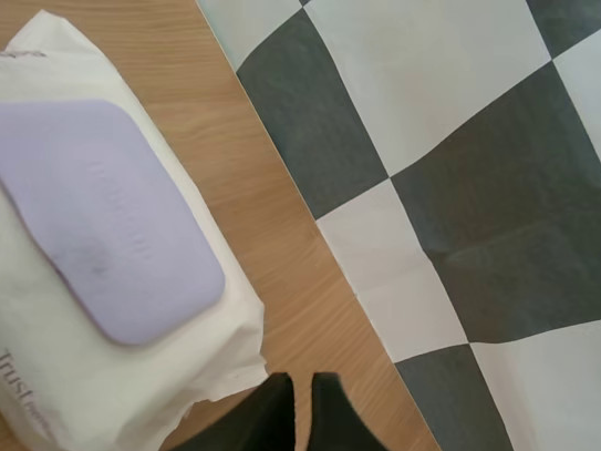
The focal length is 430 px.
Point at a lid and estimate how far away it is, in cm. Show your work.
Pixel: (103, 216)
Opposite edges: (32, 102), (178, 325)
Size in the image = √((178 - 32)² + (325 - 102)²) = 267 px
True size ≈ 11.3 cm
Distance from the camera = focal length × true size / size in the image = 430 × 11.3 / 267 = 18.2 cm
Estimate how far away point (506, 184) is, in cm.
28.1
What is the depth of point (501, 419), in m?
0.36
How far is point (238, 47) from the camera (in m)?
0.38
